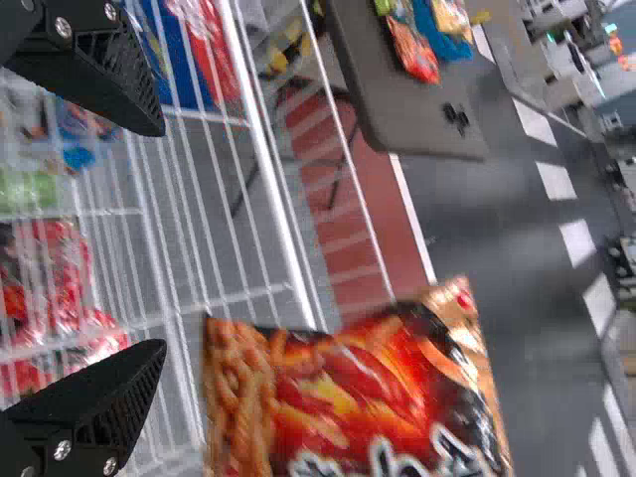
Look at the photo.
Looking at this photo, what's the depth of the snack bag at pixel (x=349, y=397) (centimetres)? A rough figure will do. Tell me briefly.
The depth is 23 centimetres.

Please identify which of the point at (x=486, y=317) and the point at (x=153, y=101) is nearest the camera. Tell me briefly.
Going with the point at (x=153, y=101).

Compute the depth of the point at (x=110, y=105) in camera coordinates. Answer in centimetres. A rough figure will do. Tell me briefly.
Approximately 14 centimetres.

The point at (x=605, y=441) or the point at (x=374, y=27): which one is nearer the camera? Tell me briefly.
Going with the point at (x=374, y=27).

How far from the camera would you say the point at (x=532, y=245) is (centimetres)? A rough figure will do. Tell me briefly.
Around 399 centimetres.

Tell me how far into the scene the point at (x=204, y=71) sits, measured from the camera. Answer in centimetres. A rough figure will do. Tell me briefly.
Around 39 centimetres.

